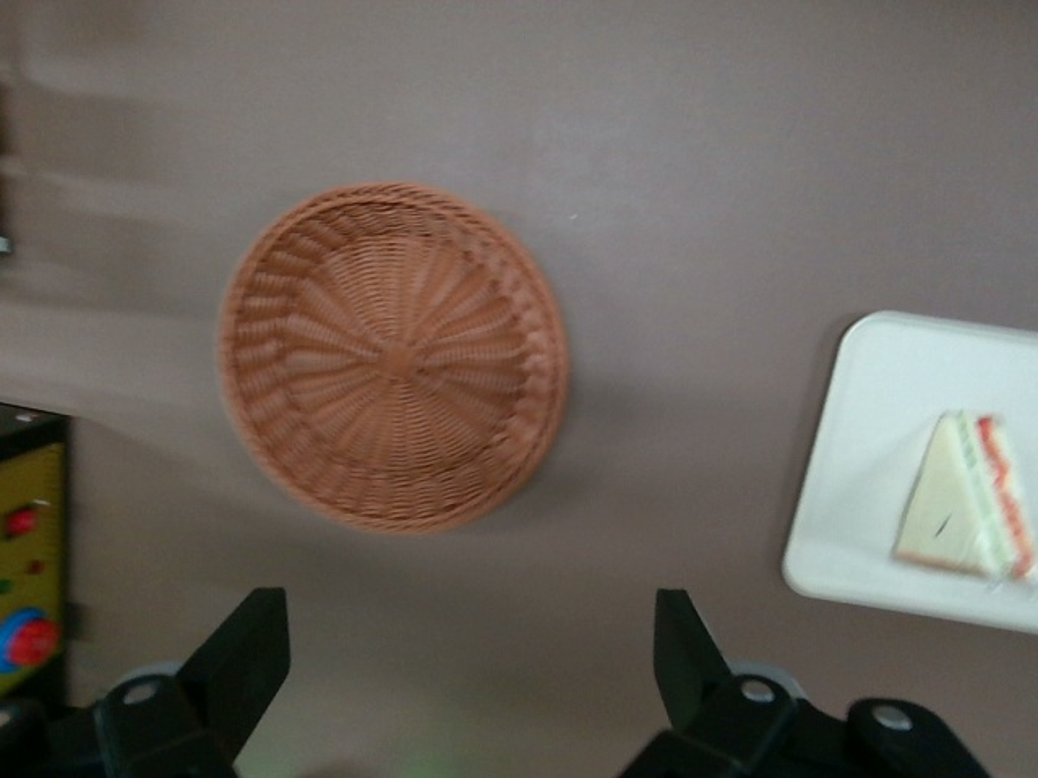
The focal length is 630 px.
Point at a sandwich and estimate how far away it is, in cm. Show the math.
Location: (970, 519)
Opposite edges: (960, 574), (995, 416)
Size in the image = √((995 − 960)² + (574 − 416)²) = 162 px
Physical size ≈ 15.0 cm
Distance from the camera = focal length × physical size ÷ size in the image = 630 × 15.0 ÷ 162 = 58.3 cm
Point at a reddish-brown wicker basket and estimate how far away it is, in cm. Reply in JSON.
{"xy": [394, 355], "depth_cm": 55.9}
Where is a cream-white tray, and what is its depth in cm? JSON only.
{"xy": [866, 438], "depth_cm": 55.8}
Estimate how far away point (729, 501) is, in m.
0.58
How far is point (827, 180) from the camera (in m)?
0.52
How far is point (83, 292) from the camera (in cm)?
57.8
